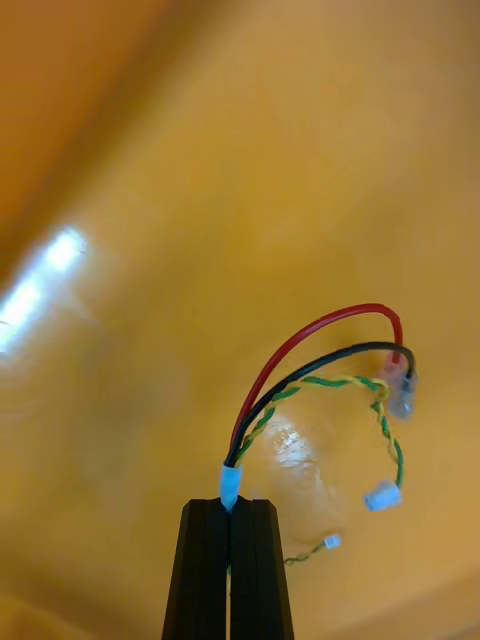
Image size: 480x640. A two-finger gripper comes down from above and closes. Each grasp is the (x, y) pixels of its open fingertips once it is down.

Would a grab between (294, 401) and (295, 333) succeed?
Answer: Yes

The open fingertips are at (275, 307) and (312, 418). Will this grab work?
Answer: Yes

